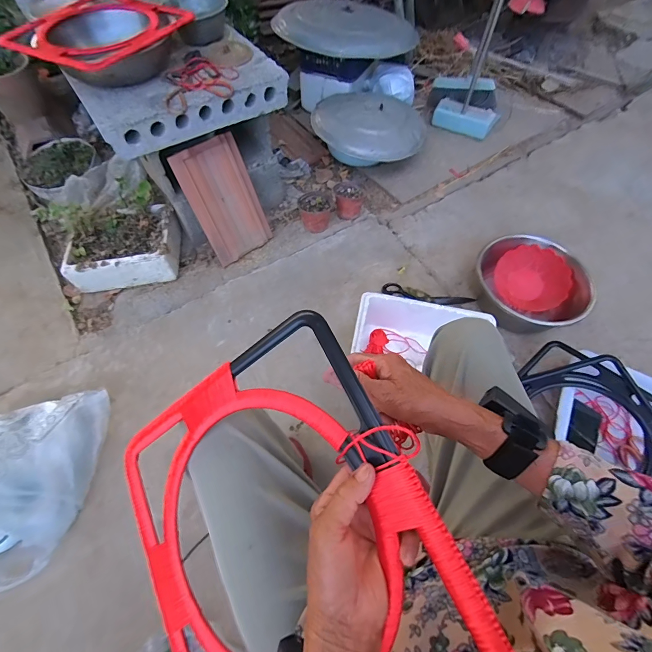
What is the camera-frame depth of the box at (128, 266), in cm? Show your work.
Edges: (61, 261), (181, 242)
True span parallel to the image plane ≈ 38.1 cm
Span in the image = √((181 − 61)² + (261 − 242)²) = 121 px
Focal length ≈ 340 px
Depth = focal length × true span / span in the image = 340 × 38.1 / 121 = 107.1 cm
